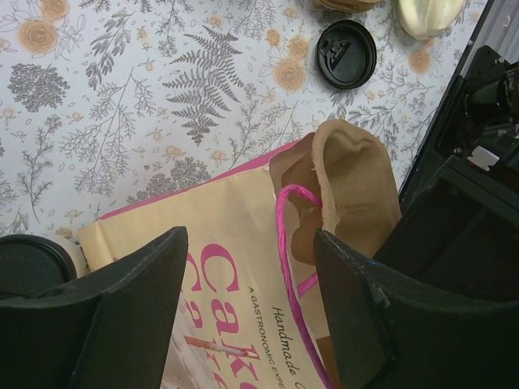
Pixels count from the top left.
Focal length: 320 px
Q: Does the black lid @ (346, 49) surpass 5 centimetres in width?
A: yes
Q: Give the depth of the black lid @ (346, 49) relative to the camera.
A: It's roughly 45.1 centimetres from the lens.
